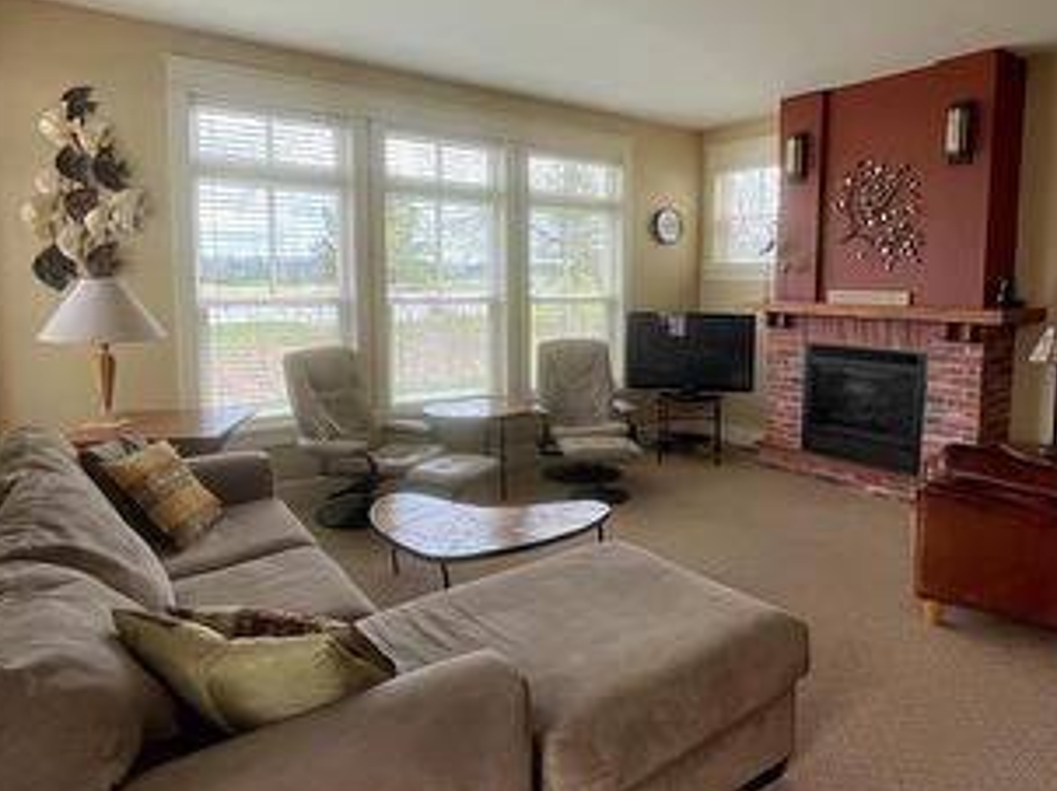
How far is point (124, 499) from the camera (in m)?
2.29
